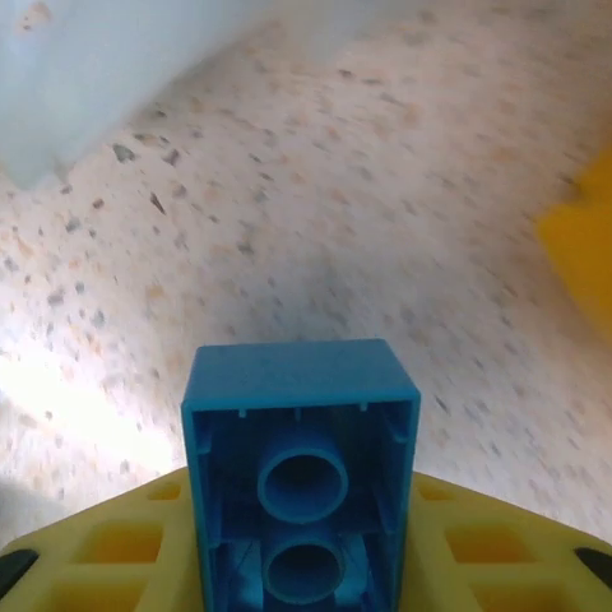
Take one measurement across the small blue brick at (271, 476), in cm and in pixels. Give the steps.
Real size ≈ 3.0 cm
Opposite edges: (190, 476), (409, 476)
Size in pixels = 409 − 190 = 219 px
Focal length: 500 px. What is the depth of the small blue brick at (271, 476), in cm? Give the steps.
Distance = focal length × real size / size in pixels = 500 × 3.0 / 219 = 6.8 cm
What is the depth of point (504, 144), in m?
0.114
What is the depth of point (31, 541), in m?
0.065
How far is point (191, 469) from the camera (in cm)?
6.5
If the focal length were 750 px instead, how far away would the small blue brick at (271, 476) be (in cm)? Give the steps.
Distance = focal length × real size / size in pixels = 750 × 3.0 / 219 = 10.3 cm
